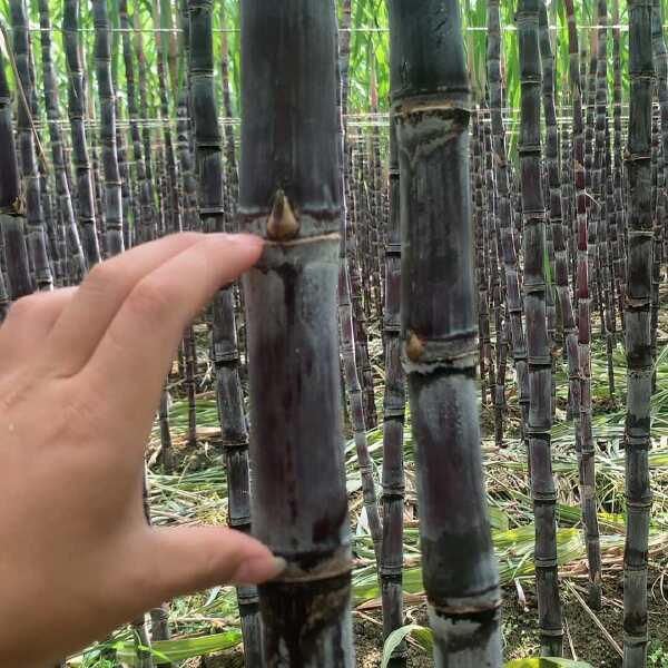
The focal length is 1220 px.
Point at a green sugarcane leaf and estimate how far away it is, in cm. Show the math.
Location: (183, 647)
Edges: (118, 656), (241, 639)
Span in the image = sqrt((241 - 118)^2 + (656 - 639)^2) = 124 px
Actual span ≈ 25.3 cm
Depth = focal length * actual span / span in the image = 1220 * 25.3 / 124 = 248.9 cm
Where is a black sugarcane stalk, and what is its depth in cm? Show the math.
Location: (393, 430)
Edges: (393, 123), (393, 666)
Span in the image = 666 - 123 = 543 px
Actual span ≈ 94.0 cm
Depth = focal length * actual span / span in the image = 1220 * 94.0 / 543 = 211.2 cm
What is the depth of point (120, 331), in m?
1.062
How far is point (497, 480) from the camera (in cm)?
361.2
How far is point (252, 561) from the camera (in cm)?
110.2
